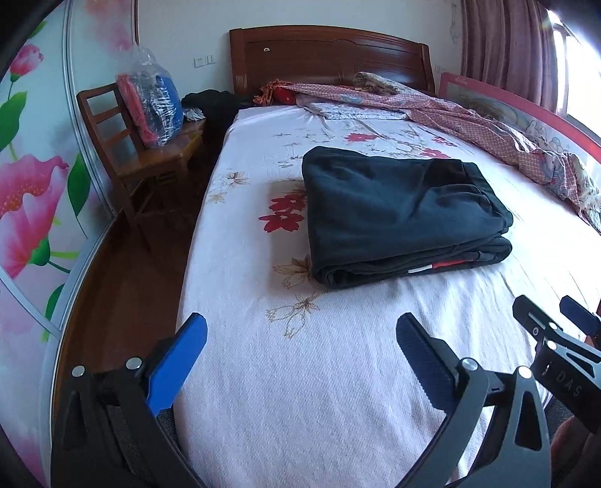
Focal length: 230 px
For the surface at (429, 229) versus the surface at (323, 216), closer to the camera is the surface at (429, 229).
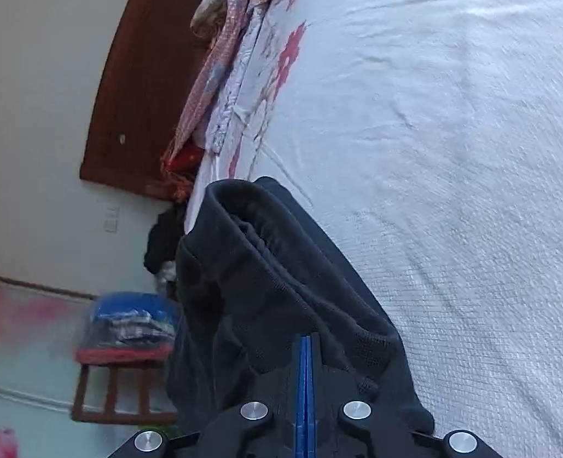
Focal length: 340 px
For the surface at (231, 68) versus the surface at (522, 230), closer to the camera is the surface at (522, 230).
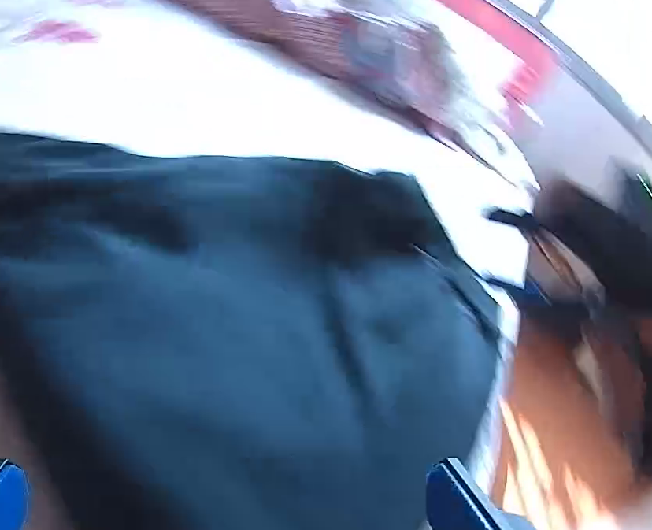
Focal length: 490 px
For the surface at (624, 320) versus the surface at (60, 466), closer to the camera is the surface at (60, 466).
